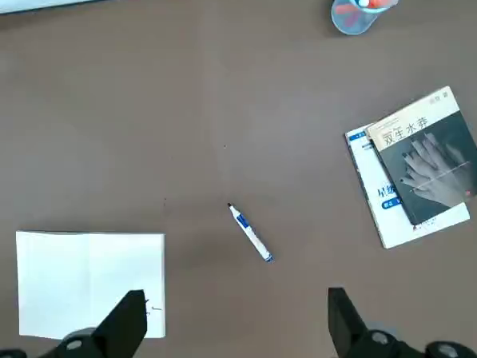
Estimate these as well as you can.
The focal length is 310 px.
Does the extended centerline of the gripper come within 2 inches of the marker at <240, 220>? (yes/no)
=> no
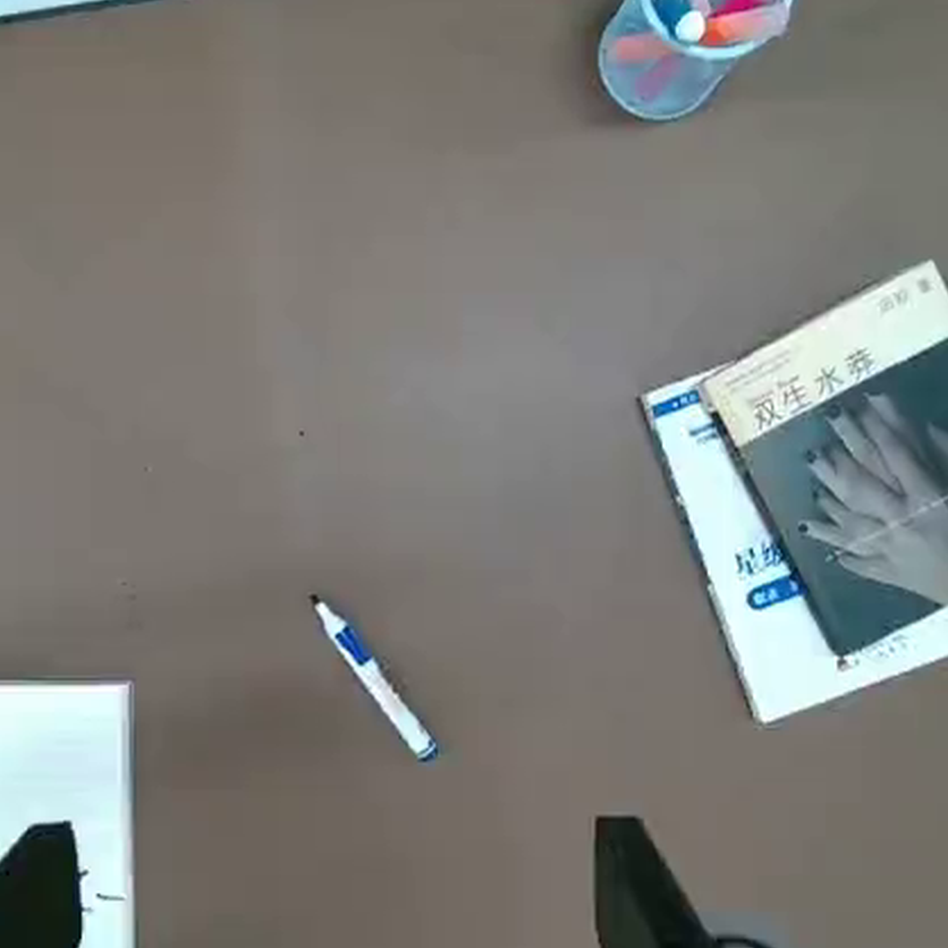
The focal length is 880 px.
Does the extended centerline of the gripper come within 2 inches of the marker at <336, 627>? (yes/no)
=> no
